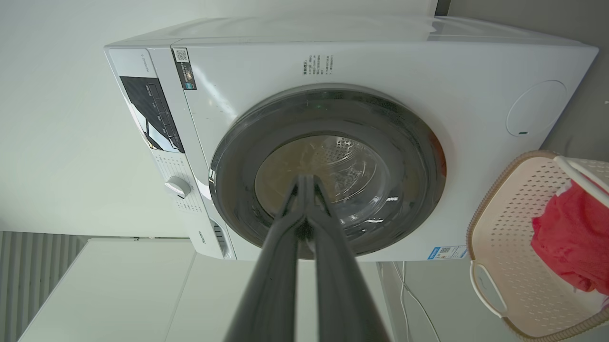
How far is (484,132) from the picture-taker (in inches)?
17.57

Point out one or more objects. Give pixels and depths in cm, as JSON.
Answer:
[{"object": "door", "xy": [409, 156], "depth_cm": 44.3}]

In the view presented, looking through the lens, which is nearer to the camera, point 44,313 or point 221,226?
point 221,226

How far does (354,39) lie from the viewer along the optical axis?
0.354m

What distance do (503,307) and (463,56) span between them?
1.551ft

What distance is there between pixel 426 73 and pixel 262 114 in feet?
0.900

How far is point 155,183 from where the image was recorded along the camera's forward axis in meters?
1.245

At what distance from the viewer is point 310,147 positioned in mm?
516

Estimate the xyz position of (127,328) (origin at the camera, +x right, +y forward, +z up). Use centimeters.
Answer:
(-83.3, 108.3, -76.1)

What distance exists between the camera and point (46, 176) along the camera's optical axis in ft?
3.967

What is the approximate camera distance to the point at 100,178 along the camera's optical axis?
48.12 inches

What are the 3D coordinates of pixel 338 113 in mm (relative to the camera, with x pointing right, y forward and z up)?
(60, 381, 92)

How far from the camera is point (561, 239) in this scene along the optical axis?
1.186ft

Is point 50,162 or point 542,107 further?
point 50,162

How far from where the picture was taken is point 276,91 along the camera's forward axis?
0.397 metres

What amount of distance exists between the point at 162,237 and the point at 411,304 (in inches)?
60.61

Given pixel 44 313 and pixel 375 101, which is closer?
pixel 375 101

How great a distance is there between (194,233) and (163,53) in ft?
1.526
